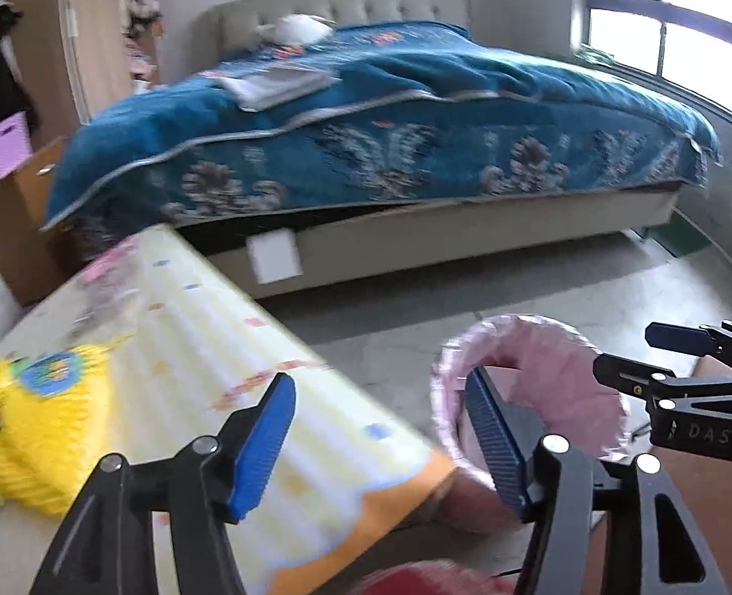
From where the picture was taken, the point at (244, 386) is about 221 millimeters away.
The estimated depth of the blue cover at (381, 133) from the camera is 494 millimeters.
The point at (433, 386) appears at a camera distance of 378 millimeters.
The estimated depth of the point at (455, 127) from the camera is 505 millimeters.
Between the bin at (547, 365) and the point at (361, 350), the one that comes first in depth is the bin at (547, 365).
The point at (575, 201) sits 699 millimeters from the camera.
